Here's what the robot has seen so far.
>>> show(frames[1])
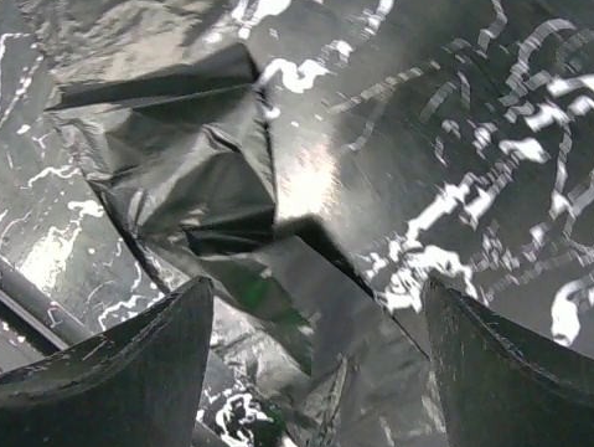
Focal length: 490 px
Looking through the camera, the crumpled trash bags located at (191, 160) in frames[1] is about two hundred ninety-eight millimetres away.
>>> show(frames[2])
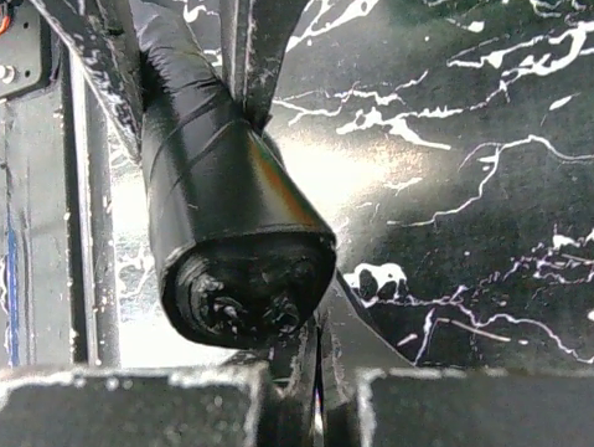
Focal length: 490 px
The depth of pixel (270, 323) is eighty-one millimetres.
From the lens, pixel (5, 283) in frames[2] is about three hundred eighty-six millimetres away.
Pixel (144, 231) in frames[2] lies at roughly three hundred thirty-seven millimetres from the camera.
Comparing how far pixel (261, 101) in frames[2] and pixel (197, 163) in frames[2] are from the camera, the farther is pixel (261, 101) in frames[2].
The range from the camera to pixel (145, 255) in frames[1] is three hundred twenty-four millimetres.
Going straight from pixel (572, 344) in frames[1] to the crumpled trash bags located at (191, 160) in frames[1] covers two hundred fifty-five millimetres.
